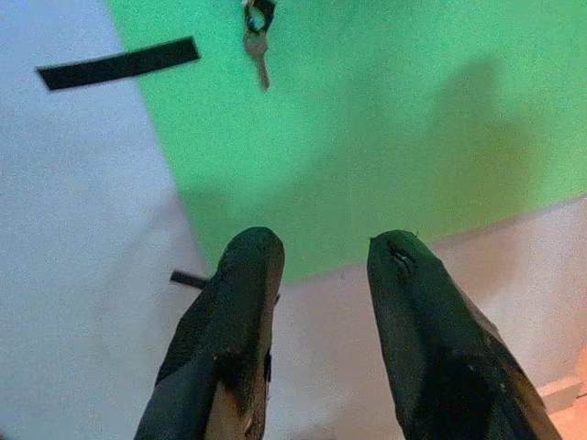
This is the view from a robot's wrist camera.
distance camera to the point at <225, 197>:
0.34 m
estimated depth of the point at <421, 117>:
0.35 m
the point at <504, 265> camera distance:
0.50 m
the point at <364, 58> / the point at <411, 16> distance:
0.05 m
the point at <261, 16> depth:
0.27 m
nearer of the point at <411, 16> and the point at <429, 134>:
the point at <411, 16>
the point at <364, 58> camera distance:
0.30 m
